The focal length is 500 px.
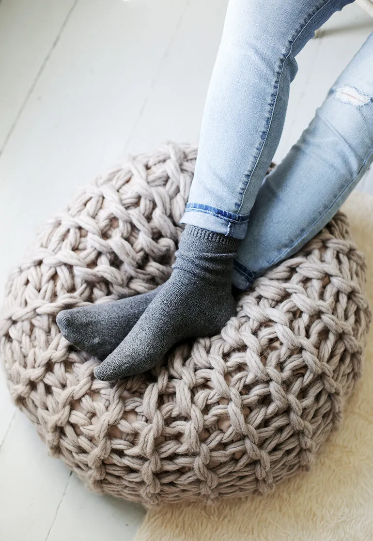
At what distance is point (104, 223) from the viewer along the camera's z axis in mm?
773

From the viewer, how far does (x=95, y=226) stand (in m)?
0.77

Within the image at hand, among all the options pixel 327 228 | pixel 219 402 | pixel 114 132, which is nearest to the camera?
pixel 219 402

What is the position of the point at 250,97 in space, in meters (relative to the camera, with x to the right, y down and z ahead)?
(0.09, -0.24, 0.70)

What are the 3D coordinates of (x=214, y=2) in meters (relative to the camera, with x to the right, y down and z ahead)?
(0.07, -0.63, 1.17)

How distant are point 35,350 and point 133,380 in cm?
15

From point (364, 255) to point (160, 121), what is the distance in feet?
1.79

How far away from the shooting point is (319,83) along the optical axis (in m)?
1.12

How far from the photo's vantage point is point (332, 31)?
1.14m

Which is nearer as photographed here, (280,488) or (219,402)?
(219,402)

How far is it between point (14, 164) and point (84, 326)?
0.51 m

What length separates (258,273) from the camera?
80cm

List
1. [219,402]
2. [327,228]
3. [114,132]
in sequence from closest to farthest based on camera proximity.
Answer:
[219,402] → [327,228] → [114,132]

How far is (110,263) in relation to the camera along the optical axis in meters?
0.77

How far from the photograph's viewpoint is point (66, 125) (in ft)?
3.58

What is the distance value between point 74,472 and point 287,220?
21.1 inches

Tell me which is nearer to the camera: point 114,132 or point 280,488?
point 280,488

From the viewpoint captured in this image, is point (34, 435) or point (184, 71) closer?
point (34, 435)

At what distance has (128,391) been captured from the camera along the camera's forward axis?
0.72 meters

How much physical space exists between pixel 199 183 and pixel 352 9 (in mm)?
728

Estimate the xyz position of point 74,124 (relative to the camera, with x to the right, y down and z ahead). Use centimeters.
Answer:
(-24, -32, 109)

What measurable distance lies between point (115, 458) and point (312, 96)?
0.86 metres

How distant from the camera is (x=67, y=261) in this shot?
749 millimetres
